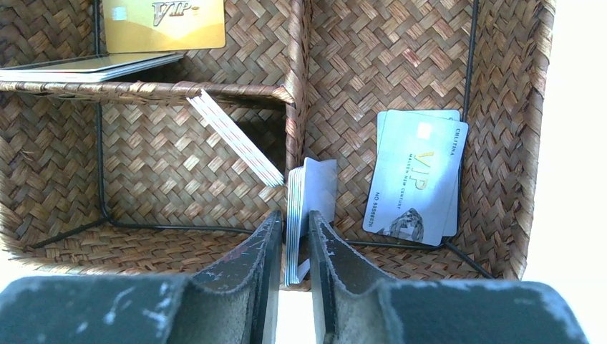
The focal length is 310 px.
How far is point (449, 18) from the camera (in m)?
0.203
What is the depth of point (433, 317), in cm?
3.1
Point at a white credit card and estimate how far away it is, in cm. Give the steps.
Pixel: (422, 139)
Edges: (401, 238), (427, 115)
Apparent span = sqrt((427 - 401)^2 + (238 - 115)^2) = 126 px
Real span: about 8.5 cm
Distance from the camera = focal length * real span / apparent span = 310 * 8.5 / 126 = 20.9 cm
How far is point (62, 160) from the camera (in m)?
0.194
